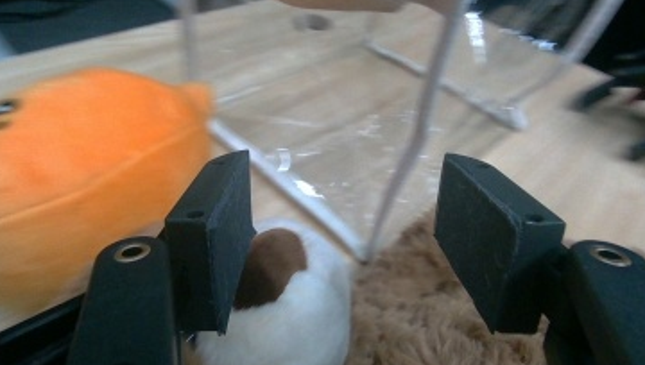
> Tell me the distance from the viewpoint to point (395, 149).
0.343 m.
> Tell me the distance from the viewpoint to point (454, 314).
0.241 m.
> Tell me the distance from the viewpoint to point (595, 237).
0.307 m.
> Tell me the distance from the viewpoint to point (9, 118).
0.145 m.
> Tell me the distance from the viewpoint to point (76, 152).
0.150 m.
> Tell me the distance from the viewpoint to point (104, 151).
0.156 m.
